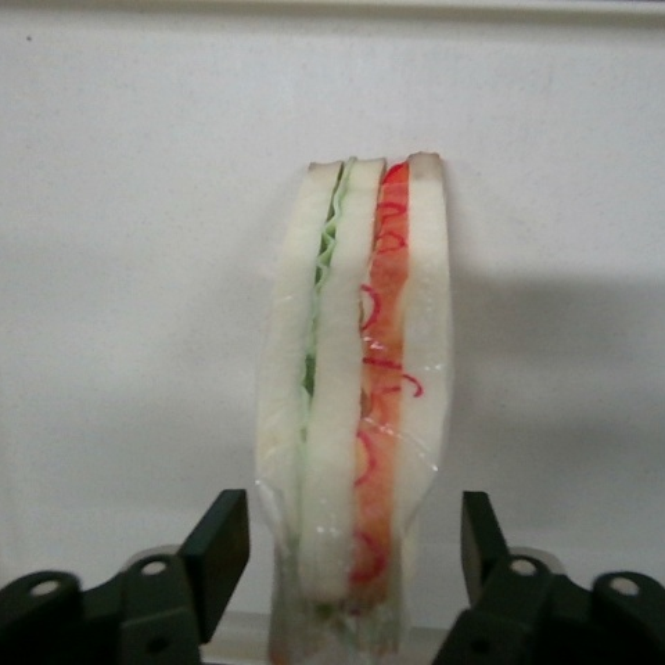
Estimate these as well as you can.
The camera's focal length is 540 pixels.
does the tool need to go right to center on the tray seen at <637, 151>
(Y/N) Y.
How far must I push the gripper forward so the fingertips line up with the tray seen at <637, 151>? 36 mm.
